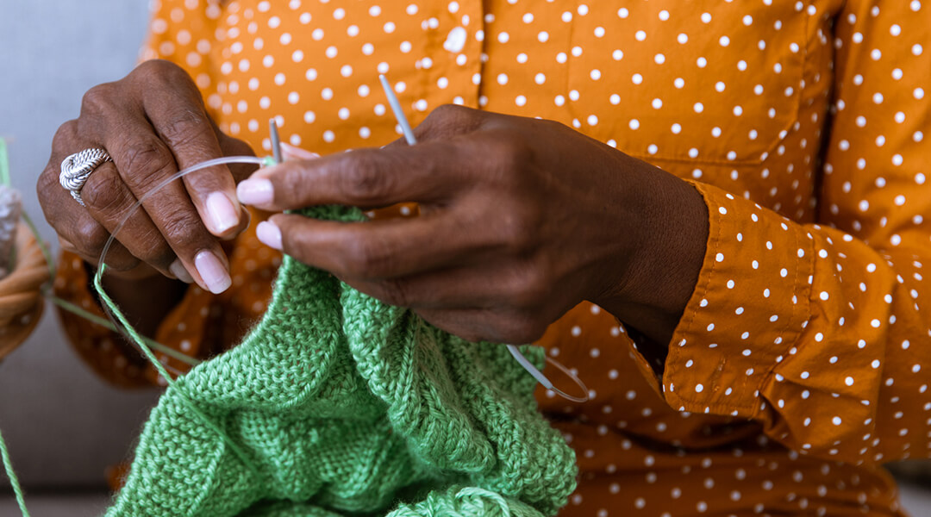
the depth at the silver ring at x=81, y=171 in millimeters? 352
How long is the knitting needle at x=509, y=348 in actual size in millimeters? 139
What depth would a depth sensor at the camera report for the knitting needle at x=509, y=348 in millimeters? 345
